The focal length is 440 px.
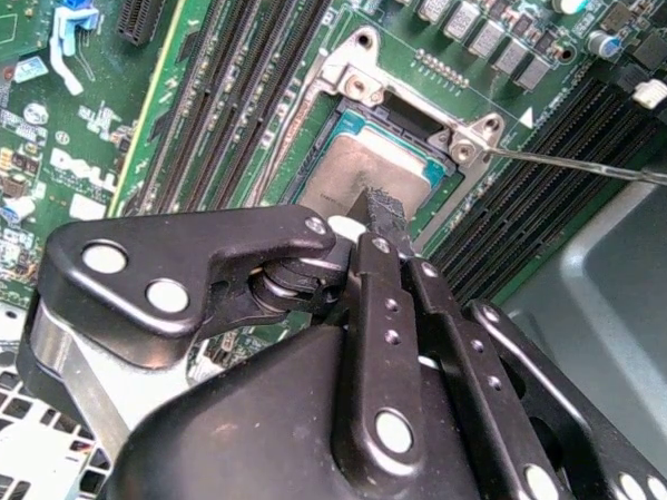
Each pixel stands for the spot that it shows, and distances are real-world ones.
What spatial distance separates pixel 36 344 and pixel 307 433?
1.93 inches

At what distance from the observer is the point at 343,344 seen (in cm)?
8.3

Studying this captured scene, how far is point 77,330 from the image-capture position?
0.07m

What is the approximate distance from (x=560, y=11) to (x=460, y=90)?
0.04 metres

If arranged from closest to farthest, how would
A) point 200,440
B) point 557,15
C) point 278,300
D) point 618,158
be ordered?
point 200,440, point 278,300, point 557,15, point 618,158

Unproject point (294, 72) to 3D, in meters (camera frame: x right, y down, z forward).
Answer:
(-0.014, -0.062, 0.153)

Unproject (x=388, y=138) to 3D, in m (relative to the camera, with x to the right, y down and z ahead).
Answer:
(0.020, -0.041, 0.161)

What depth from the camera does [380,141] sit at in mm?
161

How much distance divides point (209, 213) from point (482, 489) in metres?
0.07

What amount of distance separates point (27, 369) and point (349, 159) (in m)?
0.12

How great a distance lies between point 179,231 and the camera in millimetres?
85

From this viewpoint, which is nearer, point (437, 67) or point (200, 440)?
point (200, 440)

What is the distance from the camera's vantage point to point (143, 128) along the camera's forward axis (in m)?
0.14

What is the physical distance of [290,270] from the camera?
109 millimetres

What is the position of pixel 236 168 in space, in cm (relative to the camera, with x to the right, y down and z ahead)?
(-3.8, -3.2, 17.3)

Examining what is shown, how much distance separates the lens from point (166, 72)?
0.13 meters

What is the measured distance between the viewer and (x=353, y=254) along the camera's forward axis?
11.7 cm

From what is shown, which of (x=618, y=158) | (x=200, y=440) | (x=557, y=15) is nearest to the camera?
(x=200, y=440)

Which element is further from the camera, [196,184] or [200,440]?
[196,184]

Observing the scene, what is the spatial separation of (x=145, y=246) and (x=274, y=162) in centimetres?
10.2

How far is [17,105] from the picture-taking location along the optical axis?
0.534 ft

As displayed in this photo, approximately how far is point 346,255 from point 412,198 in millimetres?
62
